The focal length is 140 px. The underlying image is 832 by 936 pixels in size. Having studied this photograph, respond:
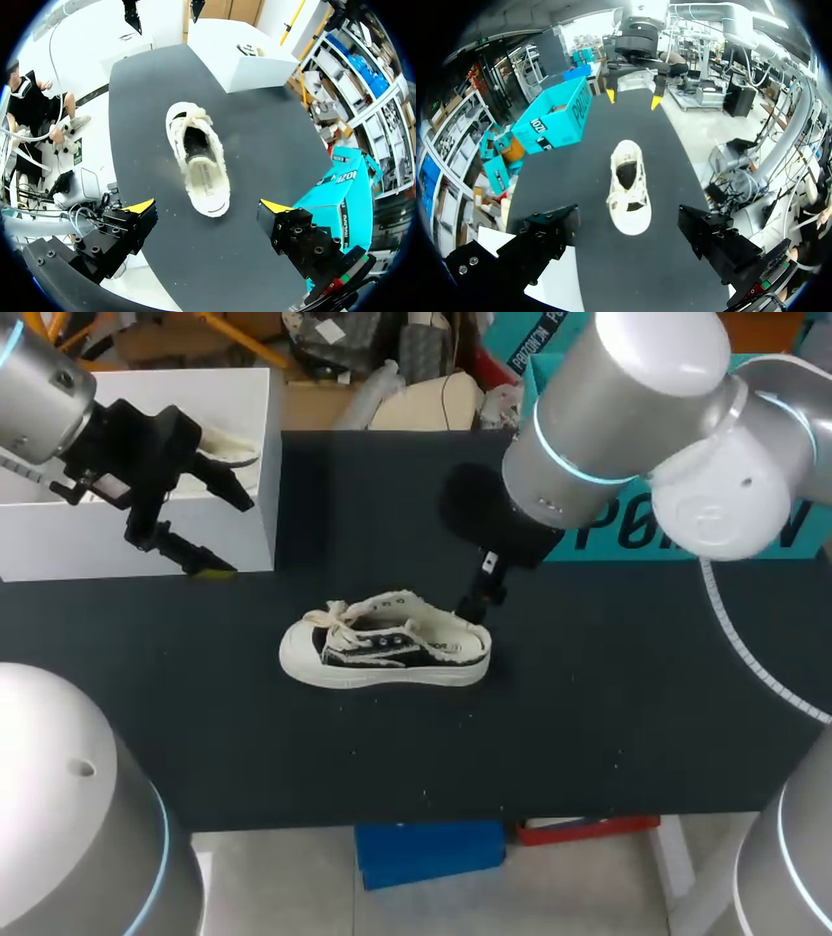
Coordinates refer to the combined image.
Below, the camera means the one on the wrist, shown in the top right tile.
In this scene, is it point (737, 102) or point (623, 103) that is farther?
point (737, 102)

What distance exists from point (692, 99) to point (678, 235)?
7.128ft

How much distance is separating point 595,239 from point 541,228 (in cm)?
28.0

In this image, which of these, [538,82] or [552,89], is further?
[538,82]

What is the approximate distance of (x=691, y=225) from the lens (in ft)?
0.27

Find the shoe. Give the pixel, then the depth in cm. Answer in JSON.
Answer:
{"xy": [627, 188], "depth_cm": 30.7}

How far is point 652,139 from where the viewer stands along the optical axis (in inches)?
19.05

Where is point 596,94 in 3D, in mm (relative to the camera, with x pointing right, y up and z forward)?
(-368, 743, 1370)

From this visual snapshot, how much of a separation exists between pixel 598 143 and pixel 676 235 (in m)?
0.40

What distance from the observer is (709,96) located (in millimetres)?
1611

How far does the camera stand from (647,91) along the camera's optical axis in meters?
0.74

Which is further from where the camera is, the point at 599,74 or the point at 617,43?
the point at 599,74

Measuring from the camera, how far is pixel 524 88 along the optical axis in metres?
2.66

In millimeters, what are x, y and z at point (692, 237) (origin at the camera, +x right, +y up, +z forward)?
(44, -53, 78)

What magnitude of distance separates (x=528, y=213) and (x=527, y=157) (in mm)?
301

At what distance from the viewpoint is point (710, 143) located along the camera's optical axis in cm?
139.7

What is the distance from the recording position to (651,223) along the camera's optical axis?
30.8 cm

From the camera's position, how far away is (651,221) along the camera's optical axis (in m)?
0.31
